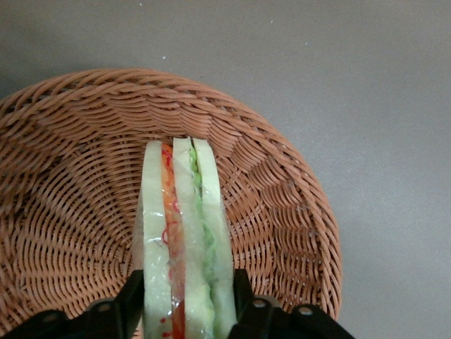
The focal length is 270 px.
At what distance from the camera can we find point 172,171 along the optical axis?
169mm

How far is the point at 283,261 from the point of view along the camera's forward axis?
0.739 feet

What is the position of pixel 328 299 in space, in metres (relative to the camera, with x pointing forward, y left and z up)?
(0.202, -0.075, -0.093)

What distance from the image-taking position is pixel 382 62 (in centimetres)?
23.4

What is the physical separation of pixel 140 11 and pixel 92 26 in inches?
1.55

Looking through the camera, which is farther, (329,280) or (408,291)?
(408,291)

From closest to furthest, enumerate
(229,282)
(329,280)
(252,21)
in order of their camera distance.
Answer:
(229,282), (329,280), (252,21)

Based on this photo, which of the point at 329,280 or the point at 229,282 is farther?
the point at 329,280

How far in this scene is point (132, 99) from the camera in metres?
0.182

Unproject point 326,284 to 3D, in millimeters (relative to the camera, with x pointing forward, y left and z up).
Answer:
(201, -73, -82)

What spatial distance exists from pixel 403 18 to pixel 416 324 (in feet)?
0.930

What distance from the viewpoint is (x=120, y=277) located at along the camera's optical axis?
0.226 m

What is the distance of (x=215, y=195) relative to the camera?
0.169 m

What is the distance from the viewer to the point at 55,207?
0.214 meters

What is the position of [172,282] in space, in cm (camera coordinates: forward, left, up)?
(14.0, 2.8, -5.6)

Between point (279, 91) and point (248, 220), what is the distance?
0.111m

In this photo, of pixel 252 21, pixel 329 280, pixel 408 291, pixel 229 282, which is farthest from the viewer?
pixel 408 291

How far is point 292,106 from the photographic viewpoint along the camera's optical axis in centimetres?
23.3

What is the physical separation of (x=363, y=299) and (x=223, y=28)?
275mm

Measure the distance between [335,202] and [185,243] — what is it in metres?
0.155

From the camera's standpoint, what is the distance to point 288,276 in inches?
8.78

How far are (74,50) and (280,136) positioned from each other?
0.577 ft

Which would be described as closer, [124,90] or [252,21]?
[124,90]
